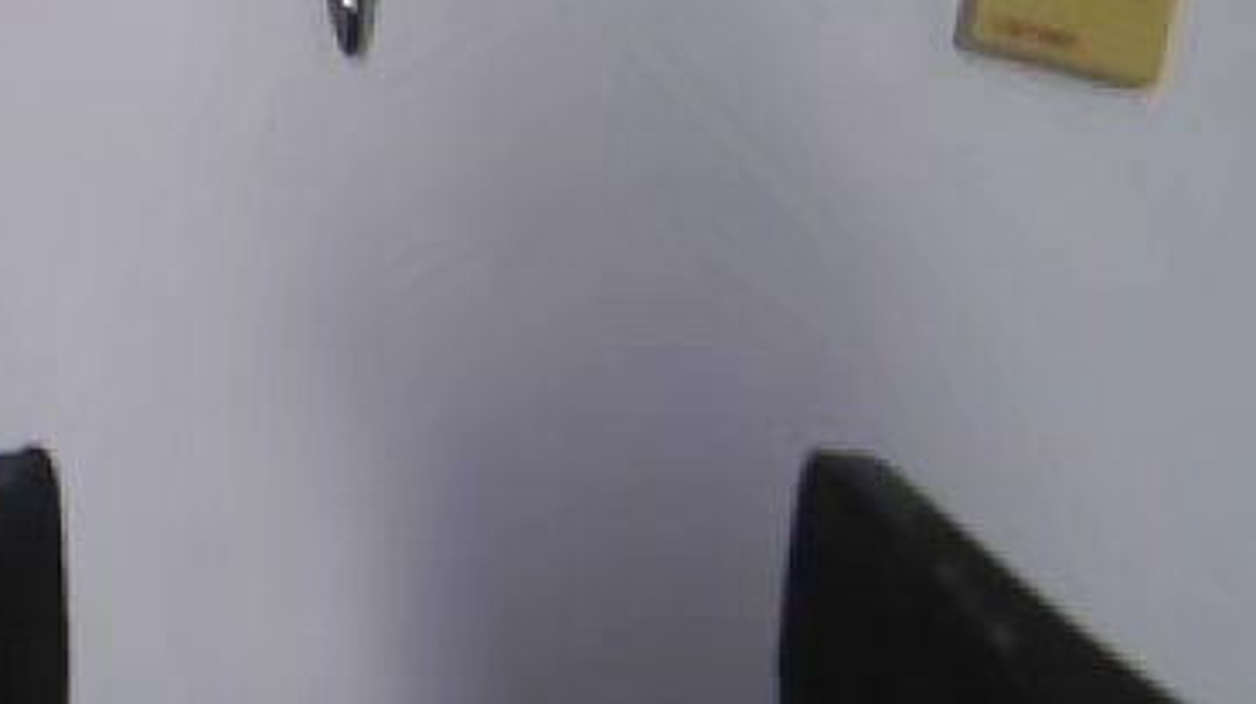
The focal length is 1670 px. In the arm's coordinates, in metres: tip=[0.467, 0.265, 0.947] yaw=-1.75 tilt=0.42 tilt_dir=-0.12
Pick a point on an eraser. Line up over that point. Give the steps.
Eraser: pixel (1060, 1)
Spot straight below the gripper: (429, 354)
Offset right in the picture ~ 0.107 m
Offset up in the picture ~ 0.062 m
Picture right, in the arm's axes = (cos(yaw), sin(yaw)) = (cos(-1.75), sin(-1.75)) = (-0.178, -0.984)
Picture up, in the arm's axes = (-sin(yaw), cos(yaw)) = (0.984, -0.178)
Move = offset right * picture right + offset up * picture up = 0.107 * (-0.178, -0.984) + 0.062 * (0.984, -0.178) = (0.042, -0.116) m
Goal = tip + move = (0.467, 0.265) + (0.042, -0.116) = (0.509, 0.149) m
Length of the move = sqrt(0.042**2 + (-0.116)**2) = 0.123 m
Lined up before moving (within 0.02 m)? 0.123 >= 0.02, so no
